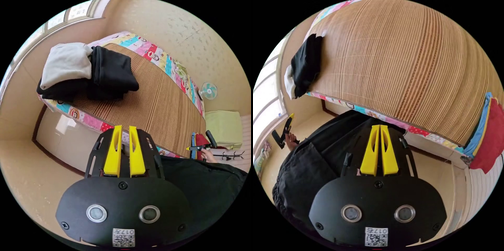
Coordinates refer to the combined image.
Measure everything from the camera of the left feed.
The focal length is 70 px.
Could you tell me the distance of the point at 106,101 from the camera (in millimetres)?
313

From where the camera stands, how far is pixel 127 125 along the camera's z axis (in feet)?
1.128

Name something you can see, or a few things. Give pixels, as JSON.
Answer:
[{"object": "coat stand", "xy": [230, 156]}, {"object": "small fan", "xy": [209, 90]}, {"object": "colourful quilt", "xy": [153, 52]}, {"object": "striped bamboo mat", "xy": [156, 104]}, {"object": "black pants", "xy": [112, 70]}, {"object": "white garment", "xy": [65, 63]}]
